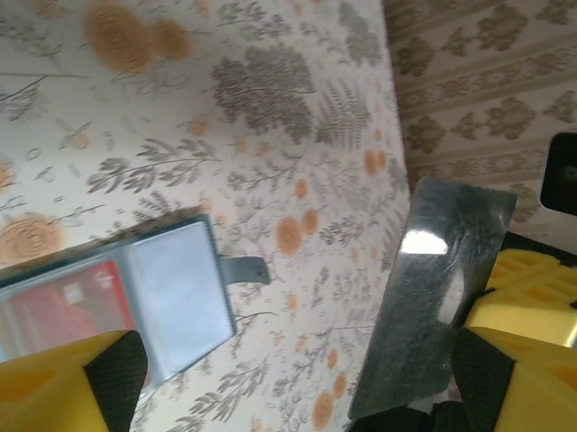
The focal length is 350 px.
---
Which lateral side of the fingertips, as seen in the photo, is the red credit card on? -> left
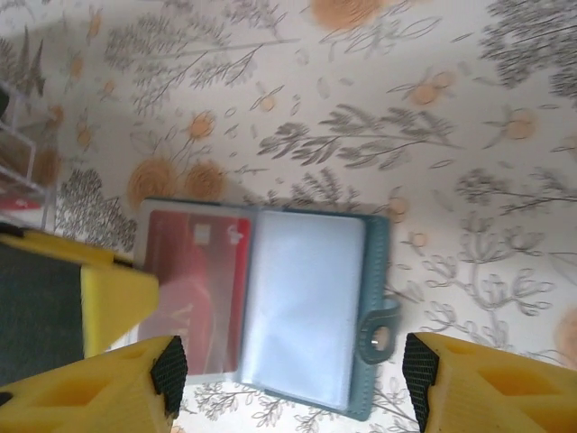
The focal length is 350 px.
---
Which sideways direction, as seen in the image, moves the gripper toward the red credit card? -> left
